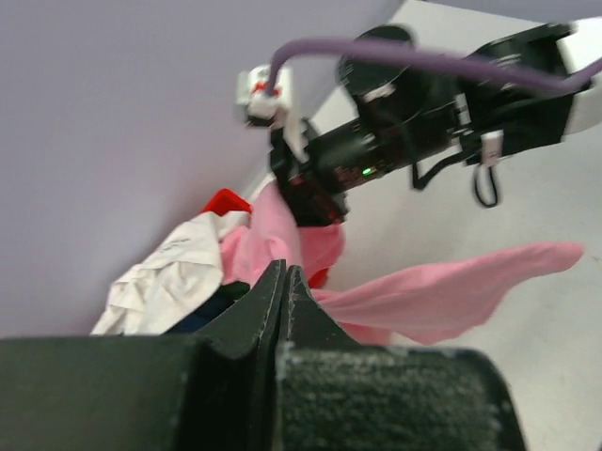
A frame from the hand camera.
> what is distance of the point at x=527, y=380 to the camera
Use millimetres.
It's about 519 mm away.
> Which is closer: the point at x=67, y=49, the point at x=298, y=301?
The closer one is the point at x=298, y=301.
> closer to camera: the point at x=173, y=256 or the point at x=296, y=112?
The closer one is the point at x=296, y=112.
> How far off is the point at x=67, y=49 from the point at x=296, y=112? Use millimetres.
351 mm
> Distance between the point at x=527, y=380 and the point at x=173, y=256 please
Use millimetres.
roughly 572 mm
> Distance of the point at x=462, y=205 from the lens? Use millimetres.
651 mm.
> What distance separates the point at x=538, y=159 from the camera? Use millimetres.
636 mm.
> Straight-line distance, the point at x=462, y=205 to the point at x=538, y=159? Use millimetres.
That's roughly 151 mm.
